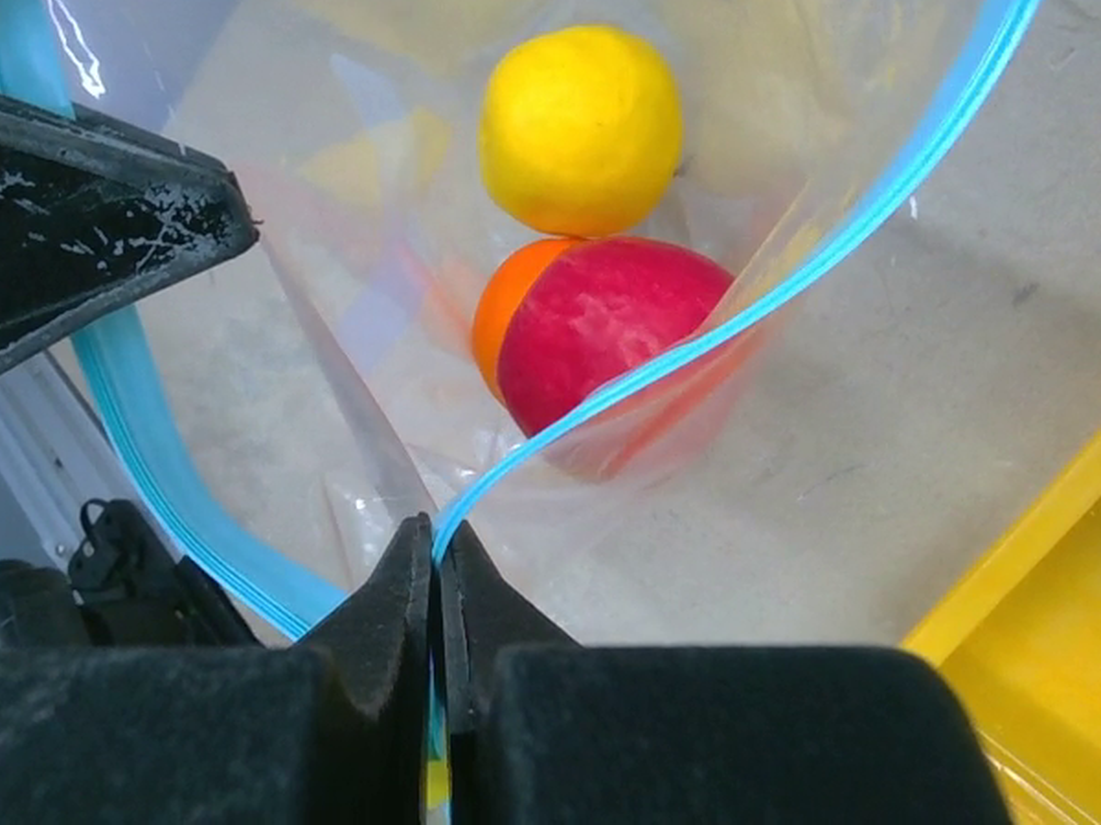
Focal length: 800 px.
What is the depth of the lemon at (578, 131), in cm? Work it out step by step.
True size ≈ 8.0 cm
Edges: (480, 131), (682, 131)
Size in the image = 682 - 480 = 202 px
Distance from the camera = focal length × true size / size in the image = 800 × 8.0 / 202 = 31.7 cm
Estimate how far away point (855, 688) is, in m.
0.03
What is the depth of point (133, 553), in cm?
49.8
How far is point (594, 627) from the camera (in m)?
0.37
